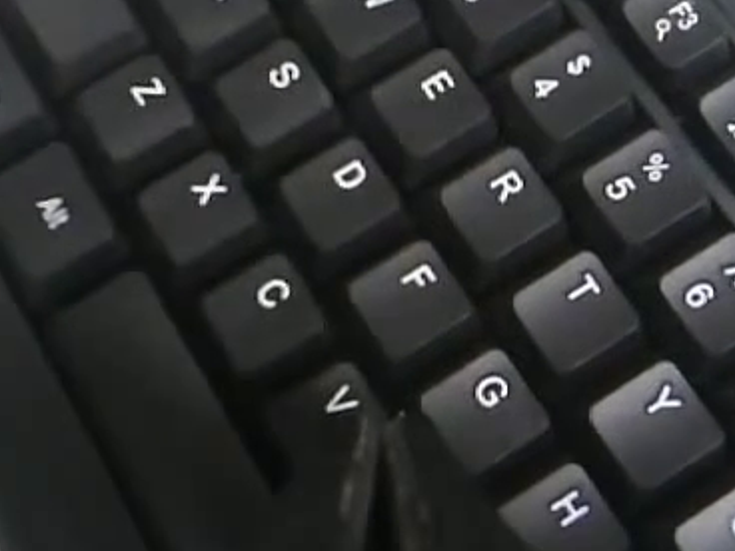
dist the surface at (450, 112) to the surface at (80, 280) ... 6.1 cm
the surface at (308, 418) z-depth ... 13.9 cm
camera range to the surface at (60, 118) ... 15.2 cm
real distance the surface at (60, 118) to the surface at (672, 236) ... 9.4 cm
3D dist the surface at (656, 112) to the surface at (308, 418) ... 6.9 cm
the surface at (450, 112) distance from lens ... 14.9 cm
